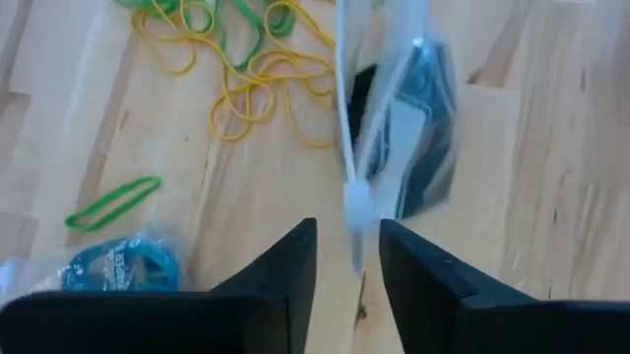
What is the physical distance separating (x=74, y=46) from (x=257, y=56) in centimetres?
16.9

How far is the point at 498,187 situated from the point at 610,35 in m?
0.135

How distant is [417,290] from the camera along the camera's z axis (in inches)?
3.14

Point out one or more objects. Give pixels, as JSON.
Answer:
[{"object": "slider", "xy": [356, 205]}]

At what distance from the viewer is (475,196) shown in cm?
22.0

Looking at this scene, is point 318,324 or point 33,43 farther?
point 33,43

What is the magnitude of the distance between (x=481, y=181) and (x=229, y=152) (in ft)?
0.608

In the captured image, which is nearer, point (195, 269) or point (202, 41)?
point (195, 269)

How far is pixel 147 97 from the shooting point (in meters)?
0.262

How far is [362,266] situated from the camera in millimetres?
215

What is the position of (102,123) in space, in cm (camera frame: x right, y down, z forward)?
(-18.0, -4.7, 26.3)

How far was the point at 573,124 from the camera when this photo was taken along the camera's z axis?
21.8 cm

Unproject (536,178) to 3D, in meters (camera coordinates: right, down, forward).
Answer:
(0.150, -0.001, 0.216)

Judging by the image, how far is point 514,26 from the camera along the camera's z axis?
23.3 centimetres

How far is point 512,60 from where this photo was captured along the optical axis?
0.229 m

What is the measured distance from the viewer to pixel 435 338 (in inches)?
2.78

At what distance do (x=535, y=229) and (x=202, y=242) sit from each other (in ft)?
0.770

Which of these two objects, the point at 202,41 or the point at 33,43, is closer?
the point at 202,41
